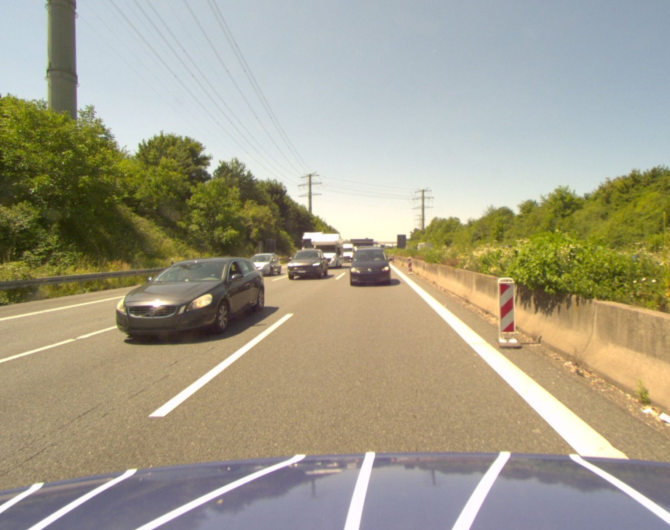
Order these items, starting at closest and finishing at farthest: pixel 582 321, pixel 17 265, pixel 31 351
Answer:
pixel 582 321, pixel 31 351, pixel 17 265

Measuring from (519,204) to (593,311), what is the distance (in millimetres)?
78983

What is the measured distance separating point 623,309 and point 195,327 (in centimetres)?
642

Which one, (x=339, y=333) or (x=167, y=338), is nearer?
(x=167, y=338)

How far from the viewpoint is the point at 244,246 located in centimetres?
5474

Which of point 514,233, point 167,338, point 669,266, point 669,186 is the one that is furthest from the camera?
point 514,233

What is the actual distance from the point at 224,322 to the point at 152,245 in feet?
88.0

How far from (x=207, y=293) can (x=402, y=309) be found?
5.17m

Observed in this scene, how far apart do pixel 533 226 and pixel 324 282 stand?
2256 inches

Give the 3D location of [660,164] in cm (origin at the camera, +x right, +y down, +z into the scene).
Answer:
(3561, -1086, 3990)

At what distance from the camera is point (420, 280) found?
756 inches

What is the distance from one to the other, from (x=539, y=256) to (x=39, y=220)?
1044 inches

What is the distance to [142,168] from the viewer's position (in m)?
39.0

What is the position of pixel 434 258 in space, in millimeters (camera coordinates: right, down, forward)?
(4791, -315, 18357)

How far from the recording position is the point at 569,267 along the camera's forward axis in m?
5.62

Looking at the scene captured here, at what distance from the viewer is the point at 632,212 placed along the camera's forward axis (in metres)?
36.8

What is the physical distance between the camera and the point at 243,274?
382 inches

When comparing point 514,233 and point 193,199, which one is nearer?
point 193,199

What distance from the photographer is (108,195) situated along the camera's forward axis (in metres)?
26.8

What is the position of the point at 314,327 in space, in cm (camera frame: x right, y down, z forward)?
(-39, 134, 873)

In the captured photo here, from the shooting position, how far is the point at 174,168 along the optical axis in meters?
40.8

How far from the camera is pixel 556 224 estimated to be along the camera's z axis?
55.7 m

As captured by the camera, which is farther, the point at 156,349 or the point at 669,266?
the point at 156,349
